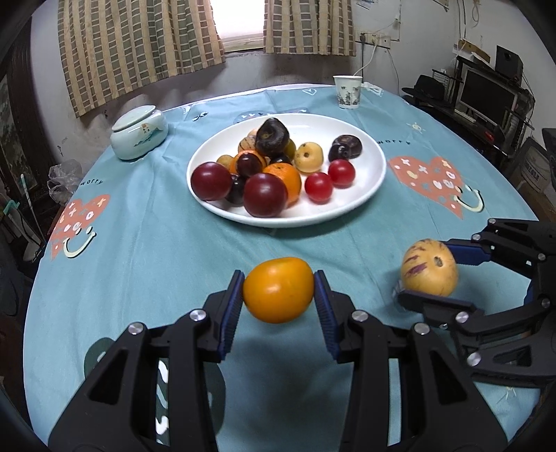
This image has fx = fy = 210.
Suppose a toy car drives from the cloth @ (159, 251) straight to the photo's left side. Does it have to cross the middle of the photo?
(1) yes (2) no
2
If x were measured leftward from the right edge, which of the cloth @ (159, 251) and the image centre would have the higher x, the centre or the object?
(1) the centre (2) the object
2
